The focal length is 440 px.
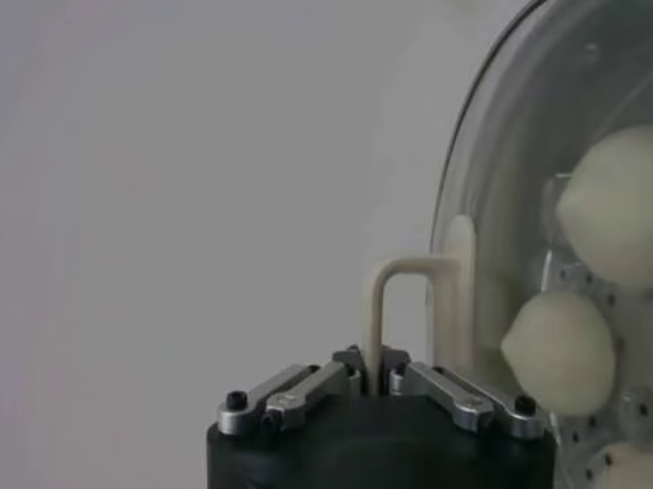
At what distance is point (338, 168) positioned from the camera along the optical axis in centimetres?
51.3

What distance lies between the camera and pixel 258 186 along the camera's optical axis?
51.1cm

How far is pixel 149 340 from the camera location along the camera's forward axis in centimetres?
51.4

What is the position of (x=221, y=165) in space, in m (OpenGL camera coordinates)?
(-0.120, 0.091, -0.511)

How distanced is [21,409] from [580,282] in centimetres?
58.3

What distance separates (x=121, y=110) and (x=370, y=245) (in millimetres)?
324

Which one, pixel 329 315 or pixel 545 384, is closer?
pixel 545 384

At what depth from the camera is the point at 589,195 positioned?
0.639 ft

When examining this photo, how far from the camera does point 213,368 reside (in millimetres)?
517

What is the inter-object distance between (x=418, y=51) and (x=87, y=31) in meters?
0.380

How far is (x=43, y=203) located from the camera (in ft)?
1.682

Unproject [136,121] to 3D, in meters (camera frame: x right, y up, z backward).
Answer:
(-0.216, 0.140, -0.511)

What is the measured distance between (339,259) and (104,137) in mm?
303

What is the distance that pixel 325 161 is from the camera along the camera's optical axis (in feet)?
1.678

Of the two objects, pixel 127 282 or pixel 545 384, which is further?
pixel 127 282

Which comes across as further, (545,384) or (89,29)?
(89,29)

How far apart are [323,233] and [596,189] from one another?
352 millimetres

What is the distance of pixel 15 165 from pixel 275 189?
0.969 feet

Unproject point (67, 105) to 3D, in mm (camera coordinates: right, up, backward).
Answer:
(-294, 158, -512)

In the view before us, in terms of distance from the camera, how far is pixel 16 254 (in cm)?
51.2

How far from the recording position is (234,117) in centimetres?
51.0
